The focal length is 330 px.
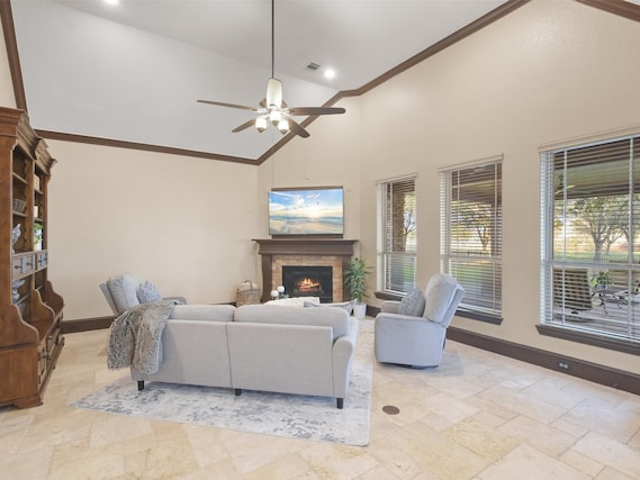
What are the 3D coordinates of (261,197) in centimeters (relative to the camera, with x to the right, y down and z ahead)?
(-127, -92, 718)

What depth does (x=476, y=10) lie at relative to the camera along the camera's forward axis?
423 cm

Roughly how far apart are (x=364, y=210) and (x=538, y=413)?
4.18m

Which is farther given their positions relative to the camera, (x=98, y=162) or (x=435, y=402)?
(x=98, y=162)

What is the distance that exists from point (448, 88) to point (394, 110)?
3.38 ft

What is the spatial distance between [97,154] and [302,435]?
5.51 metres

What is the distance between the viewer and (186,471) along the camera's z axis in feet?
6.92

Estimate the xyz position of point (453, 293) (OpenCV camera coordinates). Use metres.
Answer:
(1.46, 0.59, 3.69)

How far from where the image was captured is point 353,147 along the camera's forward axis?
6.46 m

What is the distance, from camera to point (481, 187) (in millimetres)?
4543

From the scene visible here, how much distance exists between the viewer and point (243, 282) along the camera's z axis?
7.00m

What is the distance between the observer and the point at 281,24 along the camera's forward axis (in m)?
4.32

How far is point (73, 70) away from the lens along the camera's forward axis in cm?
447

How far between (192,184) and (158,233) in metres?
1.16

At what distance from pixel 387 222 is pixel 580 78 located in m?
3.26

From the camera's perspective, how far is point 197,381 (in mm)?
3154

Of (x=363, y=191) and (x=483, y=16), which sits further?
(x=363, y=191)

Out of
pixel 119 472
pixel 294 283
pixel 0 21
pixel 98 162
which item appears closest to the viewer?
pixel 119 472

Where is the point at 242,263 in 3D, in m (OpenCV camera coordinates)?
(-1.66, 0.50, 7.09)

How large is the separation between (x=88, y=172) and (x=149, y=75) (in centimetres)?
192

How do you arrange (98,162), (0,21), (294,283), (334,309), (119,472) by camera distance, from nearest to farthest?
(119,472) → (334,309) → (0,21) → (98,162) → (294,283)

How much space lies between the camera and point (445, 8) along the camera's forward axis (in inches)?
164

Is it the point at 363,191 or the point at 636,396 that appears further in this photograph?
the point at 363,191
